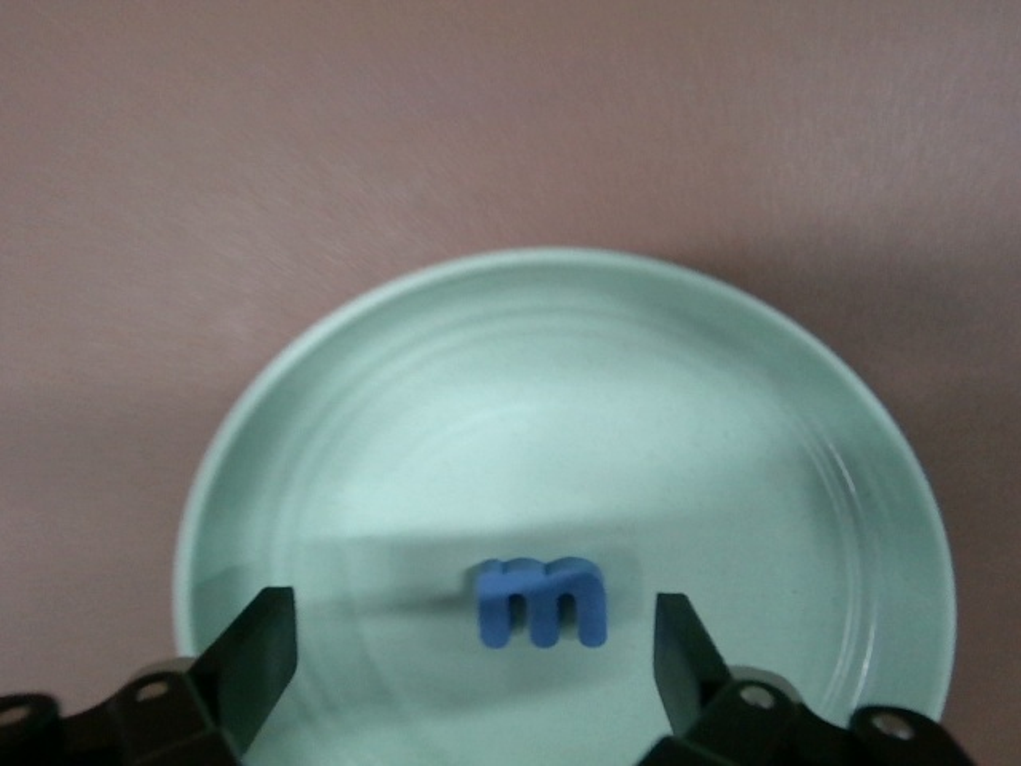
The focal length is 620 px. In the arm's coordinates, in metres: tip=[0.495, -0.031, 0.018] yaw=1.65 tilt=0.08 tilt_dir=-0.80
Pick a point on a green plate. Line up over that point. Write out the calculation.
Green plate: at (608, 407)
Spot straight below the gripper: (481, 604)
Error right in the picture ≈ 0.036 m
Error up in the picture ≈ 0.055 m
Picture right, in the arm's axes = (cos(yaw), sin(yaw)) = (cos(1.65), sin(1.65)) = (-0.079, 0.997)
Picture up, in the arm's axes = (-sin(yaw), cos(yaw)) = (-0.997, -0.079)
Move = error right * picture right + error up * picture up = 0.036 * (-0.079, 0.997) + 0.055 * (-0.997, -0.079) = (-0.058, 0.032) m
New position = tip + move = (0.495, -0.031) + (-0.058, 0.032) = (0.437, 0.001) m
Length of the move = sqrt((-0.058)^2 + 0.032^2) = 0.066 m
Lined up to begin with (within 0.02 m)? 0.066 >= 0.02, so no
